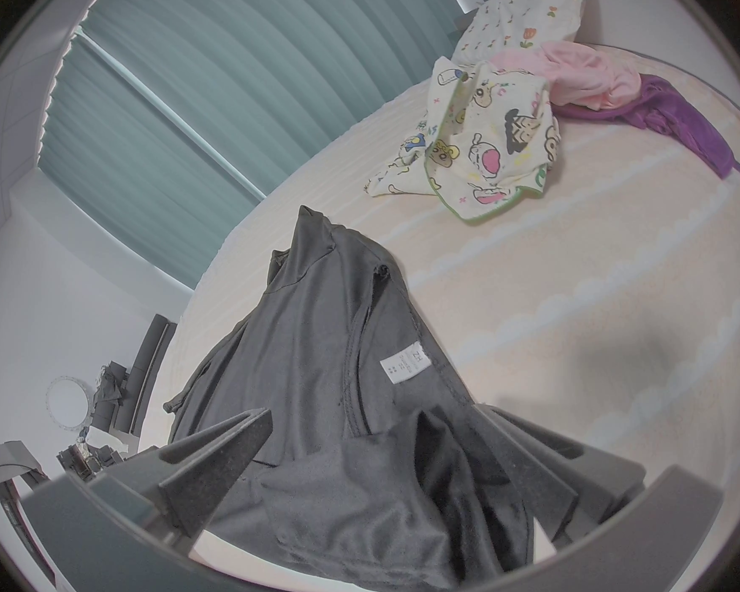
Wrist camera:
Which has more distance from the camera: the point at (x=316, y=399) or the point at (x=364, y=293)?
the point at (x=364, y=293)
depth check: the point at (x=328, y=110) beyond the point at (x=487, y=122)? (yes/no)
yes
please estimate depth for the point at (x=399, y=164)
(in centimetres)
29.9 centimeters
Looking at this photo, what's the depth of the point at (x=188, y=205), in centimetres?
141.1 centimeters
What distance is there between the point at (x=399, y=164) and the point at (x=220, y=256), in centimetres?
114.4 centimeters
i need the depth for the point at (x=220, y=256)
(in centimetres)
104.9 centimeters
